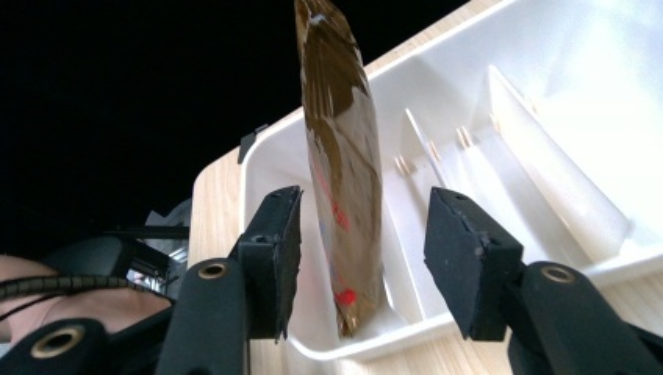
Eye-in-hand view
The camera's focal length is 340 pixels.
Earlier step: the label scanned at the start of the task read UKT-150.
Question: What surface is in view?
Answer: A pale wooden tabletop

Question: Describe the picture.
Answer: A black two-jaw gripper is positioned around a shiny brown packet with red marks, at a white divided bin on a pale wooden table, with a dark background and part of a person's arm at the left.

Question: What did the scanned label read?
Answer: The scanned label read UKT-150.

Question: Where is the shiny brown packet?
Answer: The shiny brown packet is in the white divided bin, standing upright between the gripper's jaws.

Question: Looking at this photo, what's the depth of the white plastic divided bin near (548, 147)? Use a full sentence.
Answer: As far as I can tell, the white plastic divided bin near (548, 147) is 178 millimeters from the camera.

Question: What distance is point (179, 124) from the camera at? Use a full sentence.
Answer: The distance from the camera to point (179, 124) is 1078 millimeters.

